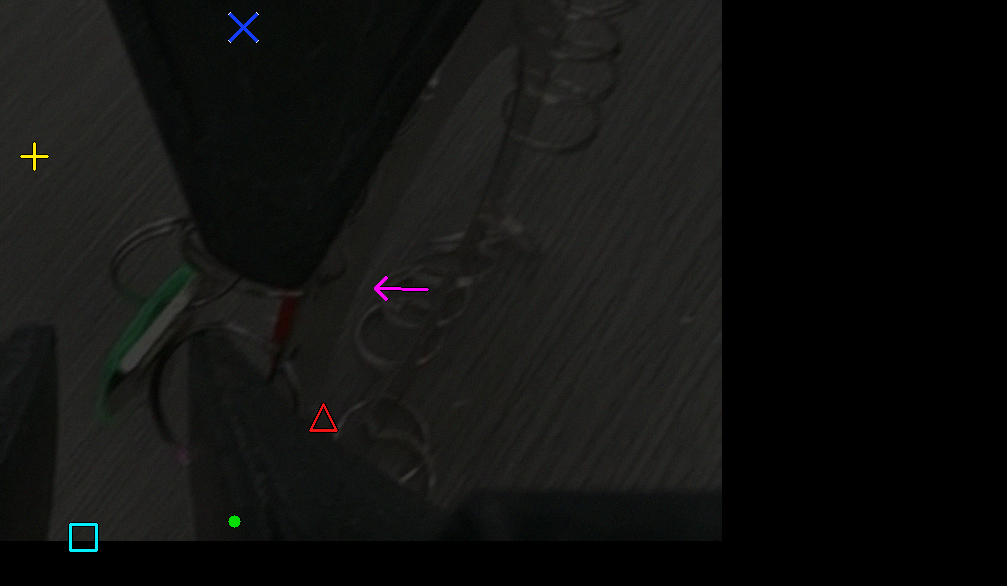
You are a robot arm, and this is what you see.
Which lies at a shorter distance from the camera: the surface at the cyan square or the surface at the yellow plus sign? the surface at the cyan square
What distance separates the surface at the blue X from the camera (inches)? approximately 4.1 inches
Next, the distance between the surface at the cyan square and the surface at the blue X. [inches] approximately 7.2 inches
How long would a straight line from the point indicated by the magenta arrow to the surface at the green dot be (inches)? approximately 7.8 inches
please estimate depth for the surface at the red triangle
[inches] approximately 10.3 inches
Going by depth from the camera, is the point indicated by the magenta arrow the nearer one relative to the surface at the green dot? no
